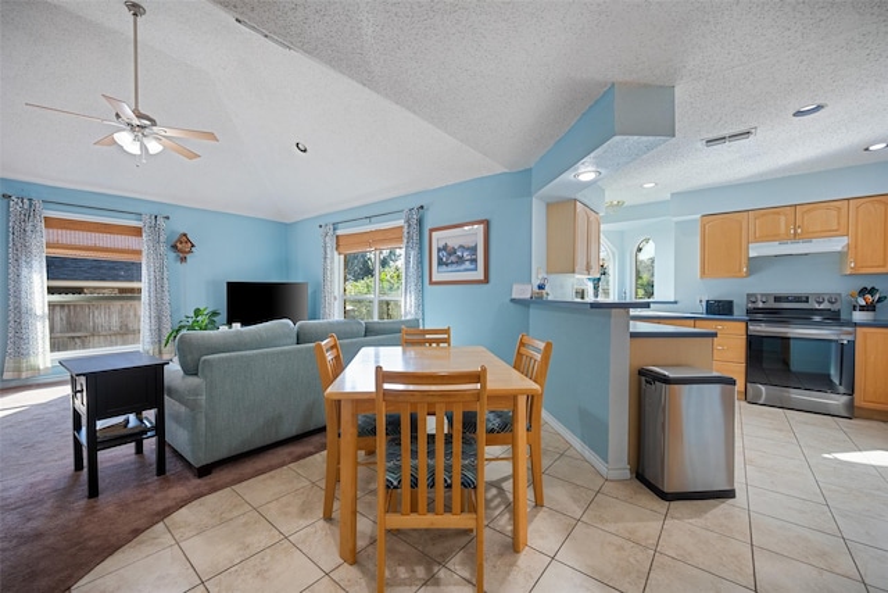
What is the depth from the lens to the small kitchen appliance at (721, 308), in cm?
414.5
